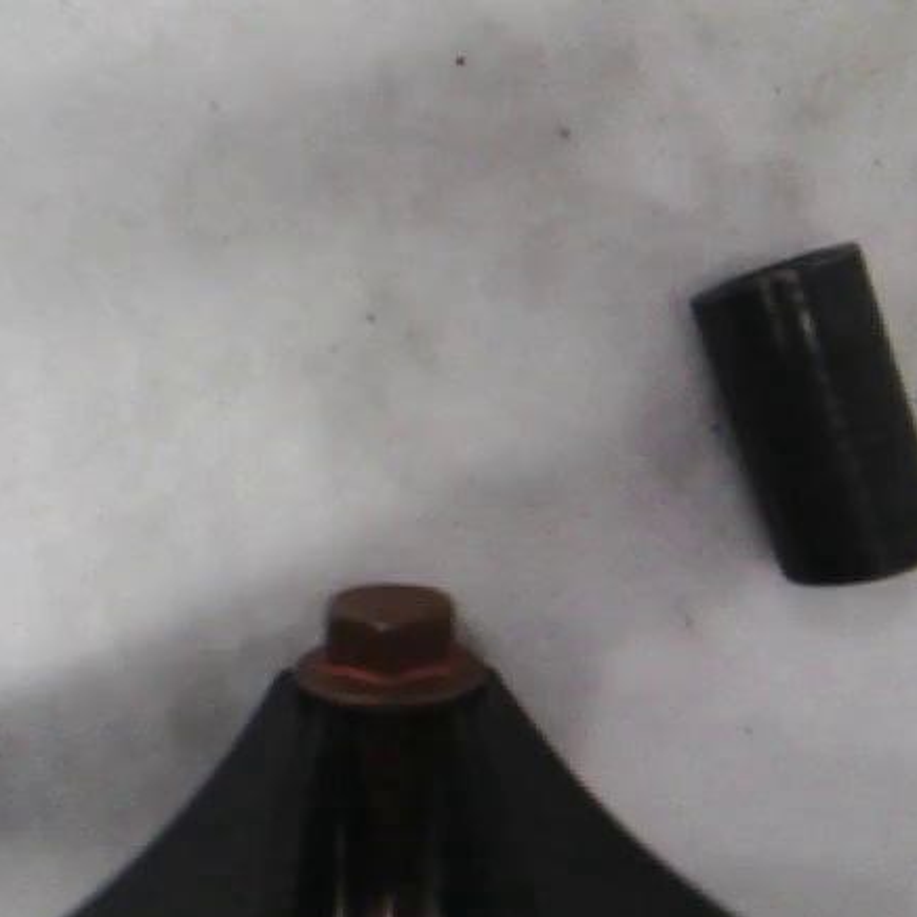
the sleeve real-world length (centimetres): 3.2
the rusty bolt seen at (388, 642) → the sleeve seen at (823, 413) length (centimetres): 4.8
